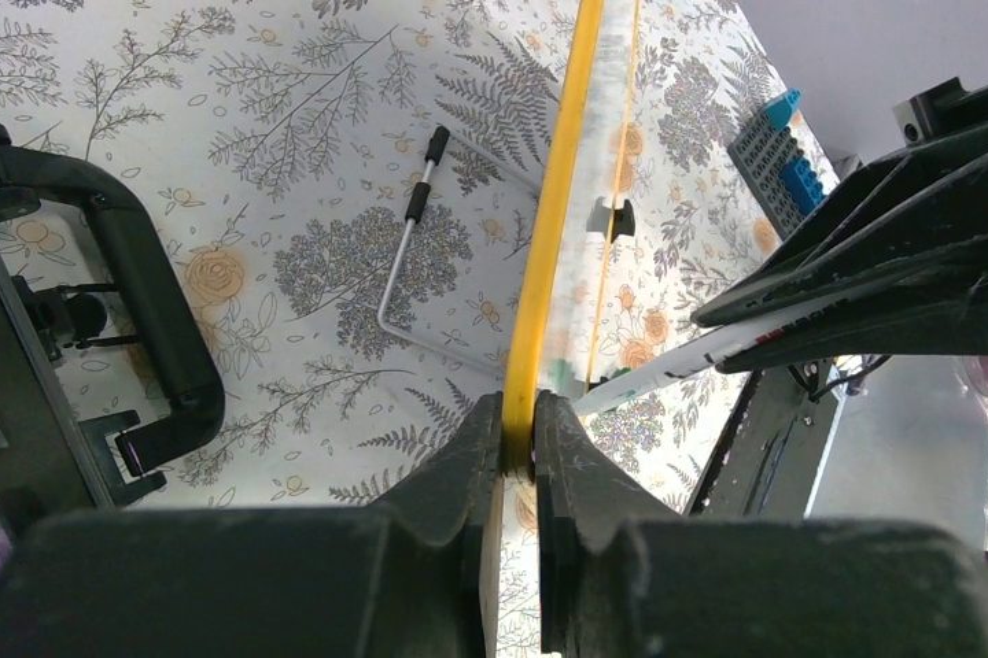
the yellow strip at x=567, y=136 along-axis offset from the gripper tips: 45 mm
